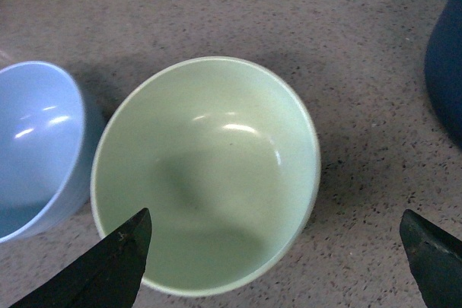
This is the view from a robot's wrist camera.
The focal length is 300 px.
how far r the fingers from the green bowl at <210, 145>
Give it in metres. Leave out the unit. 0.127
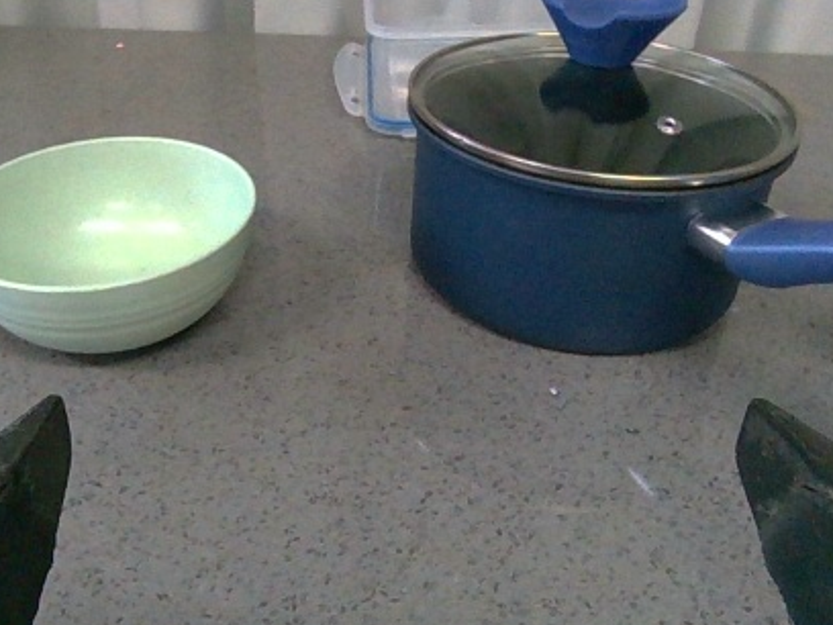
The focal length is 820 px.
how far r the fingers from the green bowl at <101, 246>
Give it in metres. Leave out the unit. 0.328
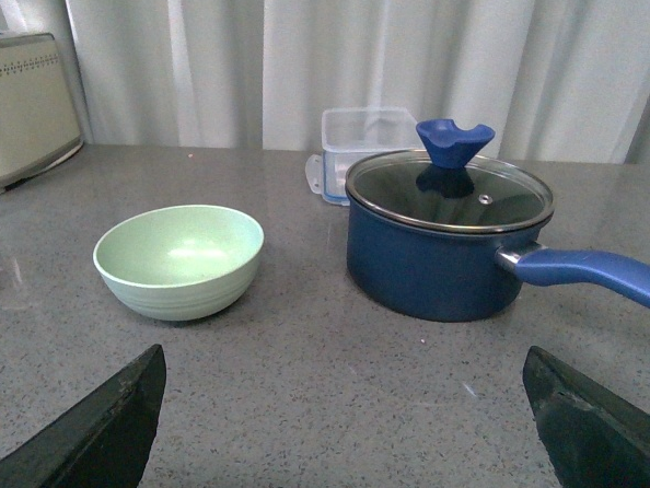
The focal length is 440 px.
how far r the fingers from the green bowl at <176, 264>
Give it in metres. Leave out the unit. 0.330
